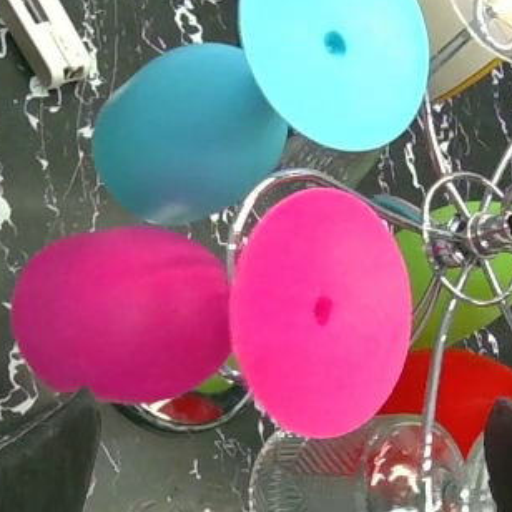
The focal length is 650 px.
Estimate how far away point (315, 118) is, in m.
0.210
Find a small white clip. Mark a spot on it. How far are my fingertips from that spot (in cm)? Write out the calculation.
Where the fingertips would meet: pixel (287, 400), depth ≈ 14.9 cm
Small white clip: pixel (29, 5), depth ≈ 48.6 cm
Ahead = object depth − fingertip depth = 48.6 − 14.9 = 33.7 cm
Right of the fingertips ≈ -19.9 cm
Down from the fingertips ≈ -25.3 cm
Total distance = √(ahead² + right² + down²) = √(33.7² + (-19.9)² + (-25.3)²) = 46.6 cm
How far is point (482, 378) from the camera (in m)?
0.363
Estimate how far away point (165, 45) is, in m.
0.574
